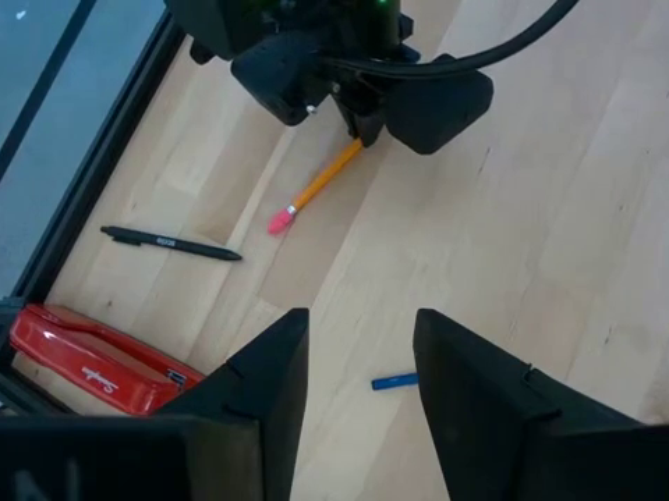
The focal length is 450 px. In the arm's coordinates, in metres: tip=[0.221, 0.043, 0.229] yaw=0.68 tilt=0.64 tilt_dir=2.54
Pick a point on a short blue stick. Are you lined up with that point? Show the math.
Short blue stick: pixel (396, 382)
Going straight down, the gripper lands at: (406, 360)
Offset right in the image ~ -0.008 m
Offset up in the image ~ -0.015 m
Image right, in the arm's axes = (cos(yaw), sin(yaw)) = (cos(0.68), sin(0.68)) = (0.778, 0.629)
Image up, in the arm's axes = (-sin(yaw), cos(yaw)) = (-0.629, 0.778)
Move = offset right * image right + offset up * image up = -0.008 * (0.778, 0.629) + (-0.015) * (-0.629, 0.778) = (0.003, -0.017) m
Target = tip + move = (0.221, 0.043) + (0.003, -0.017) = (0.224, 0.026) m
Length of the move = sqrt(0.003**2 + (-0.017)**2) = 0.017 m
Lined up (within 0.02 m)? 0.017 < 0.02, so yes
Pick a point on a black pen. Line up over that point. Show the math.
Black pen: pixel (170, 244)
Going straight down, the gripper lands at: (406, 360)
Offset right in the image ~ -0.201 m
Offset up in the image ~ 0.103 m
Image right, in the arm's axes = (cos(yaw), sin(yaw)) = (cos(0.68), sin(0.68)) = (0.778, 0.629)
Image up, in the arm's axes = (-sin(yaw), cos(yaw)) = (-0.629, 0.778)
Move = offset right * image right + offset up * image up = -0.201 * (0.778, 0.629) + 0.103 * (-0.629, 0.778) = (-0.221, -0.046) m
Target = tip + move = (0.221, 0.043) + (-0.221, -0.046) = (0.000, -0.003) m
Length of the move = sqrt((-0.221)**2 + (-0.046)**2) = 0.226 m
Lined up already (within 0.02 m)? 0.226 >= 0.02, so no
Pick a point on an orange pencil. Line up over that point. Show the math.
Orange pencil: pixel (322, 177)
Going straight down, the gripper lands at: (406, 360)
Offset right in the image ~ -0.062 m
Offset up in the image ~ 0.152 m
Image right, in the arm's axes = (cos(yaw), sin(yaw)) = (cos(0.68), sin(0.68)) = (0.778, 0.629)
Image up, in the arm's axes = (-sin(yaw), cos(yaw)) = (-0.629, 0.778)
Move = offset right * image right + offset up * image up = -0.062 * (0.778, 0.629) + 0.152 * (-0.629, 0.778) = (-0.144, 0.079) m
Target = tip + move = (0.221, 0.043) + (-0.144, 0.079) = (0.077, 0.122) m
Length of the move = sqrt((-0.144)**2 + 0.079**2) = 0.164 m
Lined up already (within 0.02 m)? 0.164 >= 0.02, so no
